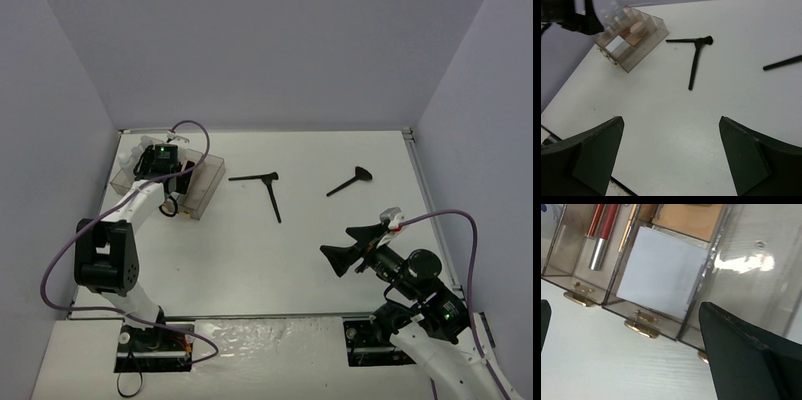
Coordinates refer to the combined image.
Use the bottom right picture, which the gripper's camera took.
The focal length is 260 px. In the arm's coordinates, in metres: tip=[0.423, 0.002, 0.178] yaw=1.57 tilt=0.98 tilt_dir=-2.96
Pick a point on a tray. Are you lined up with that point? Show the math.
Tray: pixel (793, 247)
Spot straight below the gripper: (658, 302)
Error right in the picture: about 0.133 m
Error up in the picture: about 0.055 m
Picture right, in the arm's axes = (cos(yaw), sin(yaw)) = (cos(1.57), sin(1.57)) = (0.001, 1.000)
Picture up, in the arm's axes = (-sin(yaw), cos(yaw)) = (-1.000, 0.001)
Move = error right * picture right + error up * picture up = 0.133 * (0.001, 1.000) + 0.055 * (-1.000, 0.001) = (-0.055, 0.133) m
New position = tip + move = (0.423, 0.002) + (-0.055, 0.133) = (0.368, 0.135) m
Distance to move = sqrt((-0.055)^2 + 0.133^2) = 0.144 m
Lined up (within 0.02 m)? 0.144 >= 0.02, so no
